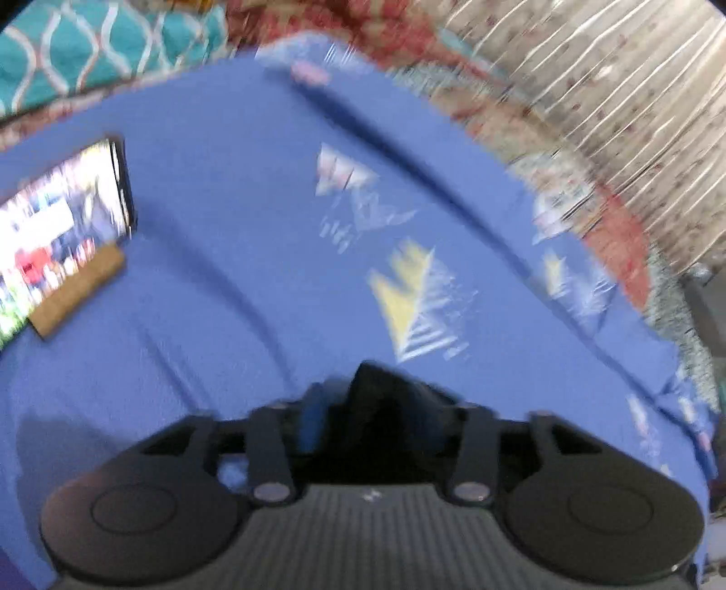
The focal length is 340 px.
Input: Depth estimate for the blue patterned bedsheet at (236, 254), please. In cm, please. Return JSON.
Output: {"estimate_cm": 20.8}
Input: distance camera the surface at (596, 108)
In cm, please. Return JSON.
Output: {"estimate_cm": 84.7}
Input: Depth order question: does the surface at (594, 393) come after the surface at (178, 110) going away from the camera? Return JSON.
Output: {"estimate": true}
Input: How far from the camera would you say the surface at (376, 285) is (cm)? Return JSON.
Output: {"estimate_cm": 25.5}
